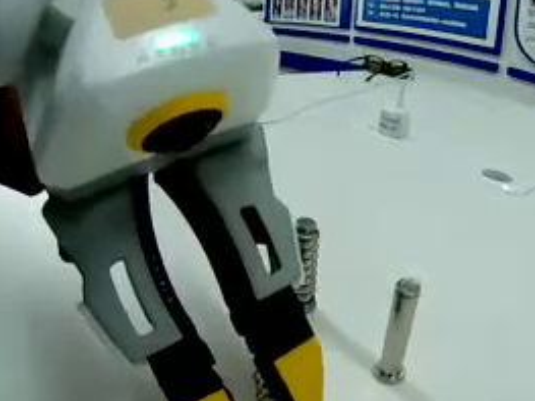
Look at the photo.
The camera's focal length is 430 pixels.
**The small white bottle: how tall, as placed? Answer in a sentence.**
It's 42 millimetres tall.

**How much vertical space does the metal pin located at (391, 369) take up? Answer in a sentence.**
It stands 57 millimetres high.

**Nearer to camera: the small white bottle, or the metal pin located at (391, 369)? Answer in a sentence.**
The closer one is the metal pin.

